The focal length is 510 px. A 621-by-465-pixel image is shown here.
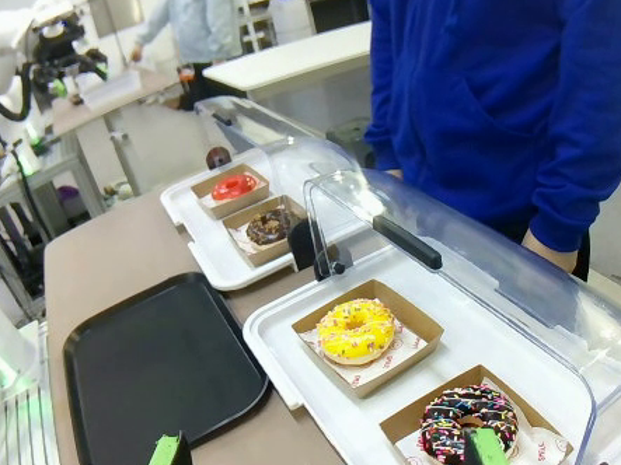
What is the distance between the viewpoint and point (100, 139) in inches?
129.69

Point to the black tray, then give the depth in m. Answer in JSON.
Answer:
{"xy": [161, 369], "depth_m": 0.652}

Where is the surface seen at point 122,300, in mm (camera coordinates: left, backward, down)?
(310, -790, 106)

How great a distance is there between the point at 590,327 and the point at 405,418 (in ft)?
0.695

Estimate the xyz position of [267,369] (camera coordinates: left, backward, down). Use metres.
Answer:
(0.052, -0.573, 0.158)

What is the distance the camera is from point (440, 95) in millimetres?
613

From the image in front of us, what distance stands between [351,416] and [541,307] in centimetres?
24.4

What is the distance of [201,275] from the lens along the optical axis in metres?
0.807

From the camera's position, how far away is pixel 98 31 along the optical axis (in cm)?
382.6

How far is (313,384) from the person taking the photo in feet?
1.837

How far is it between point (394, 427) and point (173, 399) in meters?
0.288

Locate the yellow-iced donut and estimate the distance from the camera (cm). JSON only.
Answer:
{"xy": [356, 329], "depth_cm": 58.1}

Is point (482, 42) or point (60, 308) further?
point (60, 308)

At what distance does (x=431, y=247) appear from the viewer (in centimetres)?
45.0

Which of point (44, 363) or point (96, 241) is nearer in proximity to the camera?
point (44, 363)

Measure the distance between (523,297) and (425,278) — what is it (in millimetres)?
301

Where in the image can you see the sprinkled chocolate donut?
[471, 418]

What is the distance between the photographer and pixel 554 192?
0.547 meters

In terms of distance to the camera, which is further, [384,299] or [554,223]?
[384,299]

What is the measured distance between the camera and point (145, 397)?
24.13 inches
